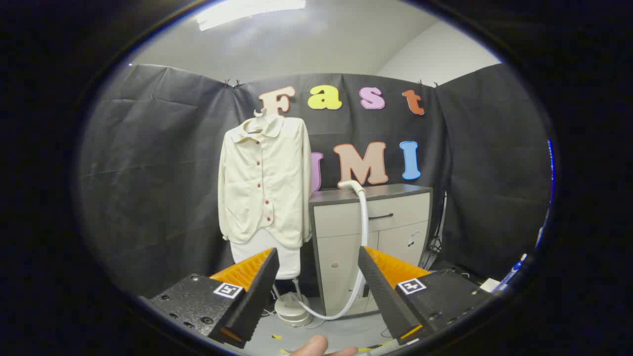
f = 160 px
Let me know the depth of the cream button-up shirt @ (264, 178). Give it in m. Number only.
0.613
i need the depth for the grey cabinet @ (376, 222)
Give it in m. Number only.
0.585
How far back from the lens is the spot at pixel (340, 276)? Give it in m. Number only.
0.602
Give the depth of the white ironing board @ (289, 262) relative to the camera. Give it in m. Number only.
0.571
Please report the distance between the lens and the spot at pixel (301, 83). Give it in m. Number only.
0.931
